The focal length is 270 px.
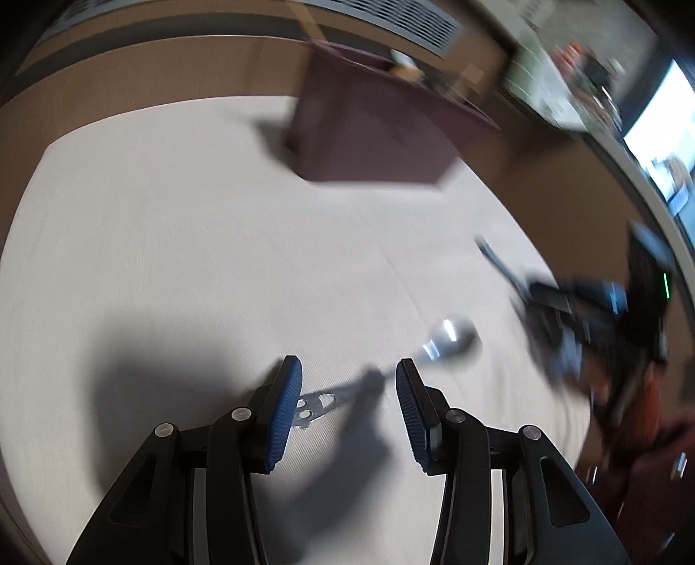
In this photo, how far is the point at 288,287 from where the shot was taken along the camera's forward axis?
0.147 meters

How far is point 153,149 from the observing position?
0.160 meters

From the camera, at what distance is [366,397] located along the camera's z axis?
0.130m

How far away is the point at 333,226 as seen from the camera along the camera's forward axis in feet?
0.604

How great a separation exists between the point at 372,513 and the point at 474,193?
371 millimetres

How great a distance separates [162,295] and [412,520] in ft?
0.578

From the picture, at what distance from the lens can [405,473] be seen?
0.374 ft

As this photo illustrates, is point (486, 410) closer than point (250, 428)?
No

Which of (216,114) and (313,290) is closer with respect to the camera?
(313,290)

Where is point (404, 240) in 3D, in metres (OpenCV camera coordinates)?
(0.044, -0.043, 0.206)

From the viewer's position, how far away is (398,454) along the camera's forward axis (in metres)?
0.119

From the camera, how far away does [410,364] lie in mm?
110

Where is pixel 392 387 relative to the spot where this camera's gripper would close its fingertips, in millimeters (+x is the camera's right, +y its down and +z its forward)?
(24, 16, 8)

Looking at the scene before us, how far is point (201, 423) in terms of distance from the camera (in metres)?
0.095

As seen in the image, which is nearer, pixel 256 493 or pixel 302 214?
pixel 256 493

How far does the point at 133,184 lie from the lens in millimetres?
138

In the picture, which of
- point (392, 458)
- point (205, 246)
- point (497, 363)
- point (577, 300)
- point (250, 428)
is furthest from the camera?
point (577, 300)

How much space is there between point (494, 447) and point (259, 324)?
116mm

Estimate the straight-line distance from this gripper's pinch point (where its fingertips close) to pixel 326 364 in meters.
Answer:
0.011

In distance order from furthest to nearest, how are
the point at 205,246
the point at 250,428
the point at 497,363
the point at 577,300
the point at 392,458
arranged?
the point at 577,300
the point at 497,363
the point at 205,246
the point at 392,458
the point at 250,428

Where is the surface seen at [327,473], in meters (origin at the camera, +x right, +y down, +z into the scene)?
(-0.010, 0.082, 0.103)

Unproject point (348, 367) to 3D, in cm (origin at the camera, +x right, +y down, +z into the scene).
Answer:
(0.0, 3.8, 13.5)

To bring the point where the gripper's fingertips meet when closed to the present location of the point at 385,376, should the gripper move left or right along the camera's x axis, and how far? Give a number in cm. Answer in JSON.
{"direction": "right", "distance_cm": 2.0}

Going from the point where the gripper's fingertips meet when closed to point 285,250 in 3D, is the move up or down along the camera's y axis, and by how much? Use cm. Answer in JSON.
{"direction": "up", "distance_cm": 6.2}

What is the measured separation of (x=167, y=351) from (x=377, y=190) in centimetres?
20.7

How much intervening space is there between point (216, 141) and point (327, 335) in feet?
0.656

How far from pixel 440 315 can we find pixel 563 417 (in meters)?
0.182
